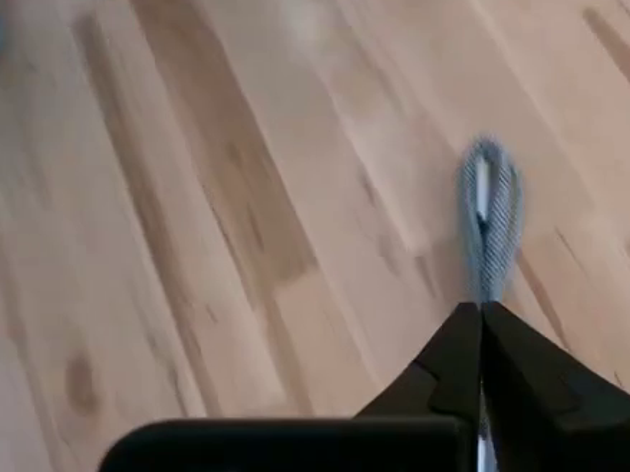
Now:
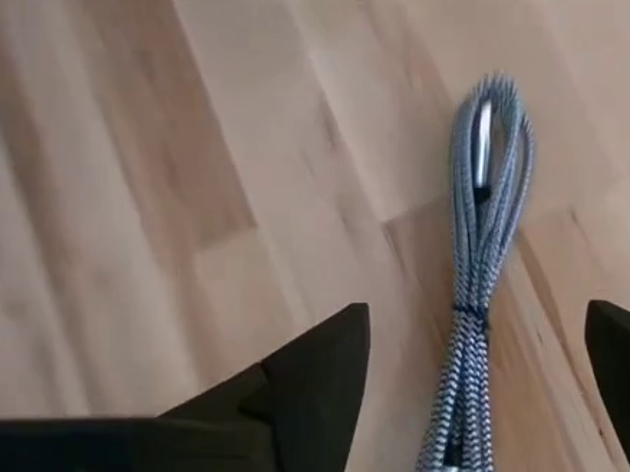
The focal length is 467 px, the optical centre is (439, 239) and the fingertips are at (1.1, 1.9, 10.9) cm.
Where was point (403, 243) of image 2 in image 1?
[430, 270]
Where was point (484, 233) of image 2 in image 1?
[490, 252]
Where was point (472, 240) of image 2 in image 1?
[482, 259]
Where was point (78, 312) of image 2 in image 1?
[194, 339]
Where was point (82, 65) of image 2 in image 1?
[188, 155]
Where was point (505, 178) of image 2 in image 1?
[502, 211]
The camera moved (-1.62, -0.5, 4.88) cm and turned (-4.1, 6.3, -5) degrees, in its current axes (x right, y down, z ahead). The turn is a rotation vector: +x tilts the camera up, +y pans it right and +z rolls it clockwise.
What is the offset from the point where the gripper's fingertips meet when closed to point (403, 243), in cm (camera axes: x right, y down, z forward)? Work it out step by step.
Match in image 1: (430, 270)
Lens distortion: small
With the camera's turn undone = (430, 270) rotated by (4.1, -6.3, 5) degrees = (377, 234)
Disparity in x = 377 - 403 = -26 px
Pixels from centre = 377 - 439 = -62 px
Depth = (focal length × move right - pixels from centre × move ahead) / disparity = (467 × (-1.62) - (-62) × 4.88) / (-26) = (-756.54 - (-302.56)) / (-26) = -453.98 / (-26) = 17.5 cm
Right of the camera = (x - centre x) × depth / focal length = (403 - 439) × 17.5 / 467 = -1.3 cm
Down from the camera = (y - centre y) × depth / focal length = (243 - 239) × 17.5 / 467 = 0.1 cm
Offset = (right, down, depth) - fingertips = (-1.3, 0.1, 17.5) - (1.1, 1.9, 10.9) = (-2.4, -1.8, 6.6) cm
Between the fingers? no
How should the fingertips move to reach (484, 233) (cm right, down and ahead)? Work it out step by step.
Match in image 1: (490, 252)
Lens distortion: small
With the camera's turn undone = (490, 252) rotated by (4.1, -6.3, 5) degrees = (439, 221)
Disparity in x = 439 - 484 = -45 px
Pixels from centre = 439 - 439 = 0 px
Depth = (focal length × move right - pixels from centre × move ahead) / disparity = (467 × (-1.62) - 0 × 4.88) / (-45) = (-756.54 - 0) / (-45) = -756.54 / (-45) = 16.8 cm
Right of the camera = (x - centre x) × depth / focal length = (484 - 439) × 16.8 / 467 = 1.6 cm
Down from the camera = (y - centre y) × depth / focal length = (233 - 239) × 16.8 / 467 = -0.2 cm
Offset = (right, down, depth) - fingertips = (1.6, -0.2, 16.8) - (1.1, 1.9, 10.9) = (0.5, -2.1, 5.9) cm
Between the fingers? no
